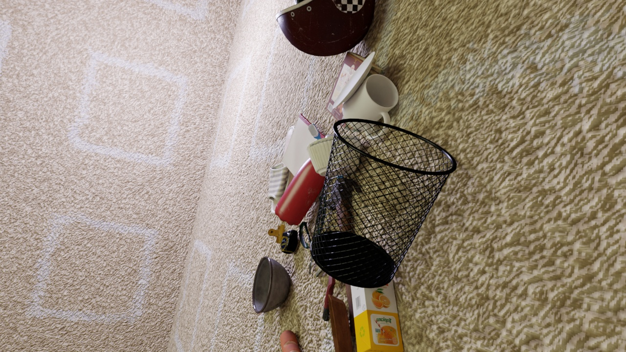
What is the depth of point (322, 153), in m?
0.999
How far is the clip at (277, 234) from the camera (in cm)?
127.5
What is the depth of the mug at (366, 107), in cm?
86.9
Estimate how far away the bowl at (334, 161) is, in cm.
93.6
